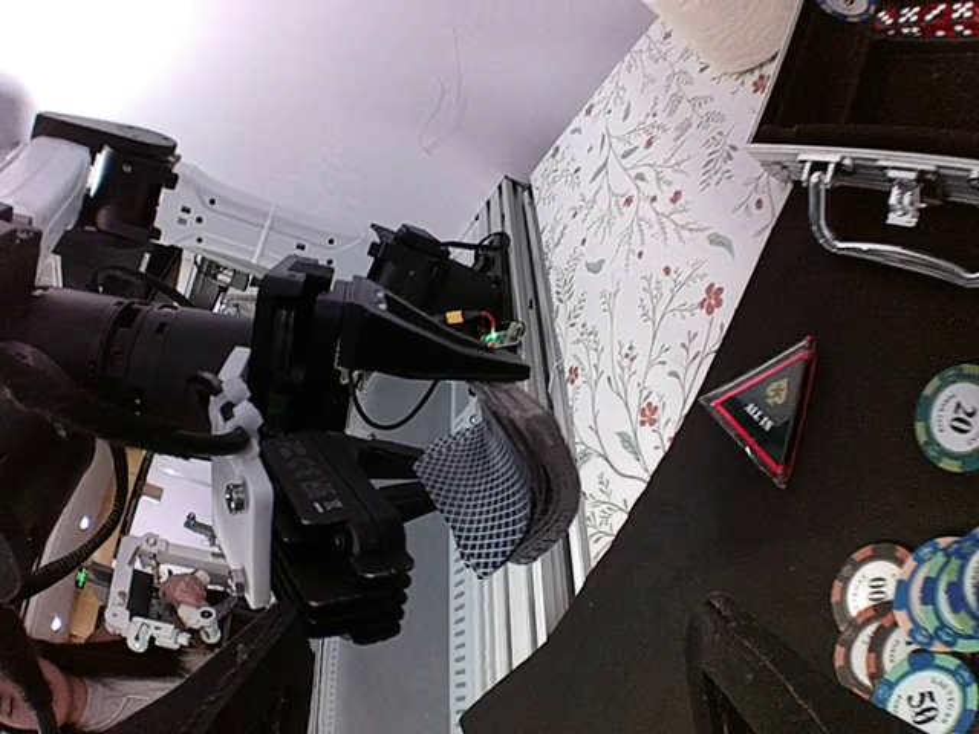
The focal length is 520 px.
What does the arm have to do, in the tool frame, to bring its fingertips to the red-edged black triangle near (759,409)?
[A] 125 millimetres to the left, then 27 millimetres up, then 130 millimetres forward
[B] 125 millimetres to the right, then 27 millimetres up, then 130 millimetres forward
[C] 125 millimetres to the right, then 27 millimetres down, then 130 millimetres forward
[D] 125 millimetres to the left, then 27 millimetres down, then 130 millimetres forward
C
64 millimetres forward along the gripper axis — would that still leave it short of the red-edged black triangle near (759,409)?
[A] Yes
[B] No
A
